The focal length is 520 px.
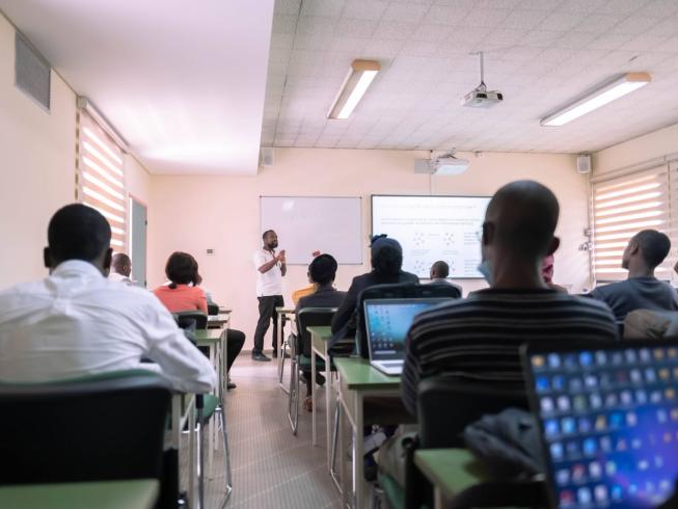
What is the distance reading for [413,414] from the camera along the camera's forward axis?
1.30 metres

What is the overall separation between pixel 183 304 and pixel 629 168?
636cm

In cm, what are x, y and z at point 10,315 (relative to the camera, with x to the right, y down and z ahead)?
(-80, 15, 126)

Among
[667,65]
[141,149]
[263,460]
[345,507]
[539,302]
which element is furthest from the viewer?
[141,149]

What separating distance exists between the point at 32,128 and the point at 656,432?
3.75 meters

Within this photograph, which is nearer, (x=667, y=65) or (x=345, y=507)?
(x=345, y=507)

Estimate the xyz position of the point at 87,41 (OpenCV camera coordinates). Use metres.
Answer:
(-1.55, -1.32, 3.19)

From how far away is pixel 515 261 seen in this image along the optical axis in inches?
49.6

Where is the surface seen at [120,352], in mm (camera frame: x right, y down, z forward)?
(-559, 252, 1327)

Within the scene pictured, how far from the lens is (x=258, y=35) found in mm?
3176

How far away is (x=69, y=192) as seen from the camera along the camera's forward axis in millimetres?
4023

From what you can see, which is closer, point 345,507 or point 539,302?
point 539,302

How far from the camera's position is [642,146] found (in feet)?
22.8

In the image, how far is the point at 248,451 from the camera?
10.3ft

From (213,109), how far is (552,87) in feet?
10.6

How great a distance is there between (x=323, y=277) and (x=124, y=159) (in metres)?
3.25

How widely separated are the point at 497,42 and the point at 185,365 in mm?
3624

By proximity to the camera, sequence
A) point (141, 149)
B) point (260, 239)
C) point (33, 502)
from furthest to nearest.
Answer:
point (260, 239) → point (141, 149) → point (33, 502)

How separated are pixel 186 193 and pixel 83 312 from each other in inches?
247

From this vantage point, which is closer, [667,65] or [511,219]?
[511,219]

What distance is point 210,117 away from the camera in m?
4.72

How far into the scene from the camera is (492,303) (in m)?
1.16

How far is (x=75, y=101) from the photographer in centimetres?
416
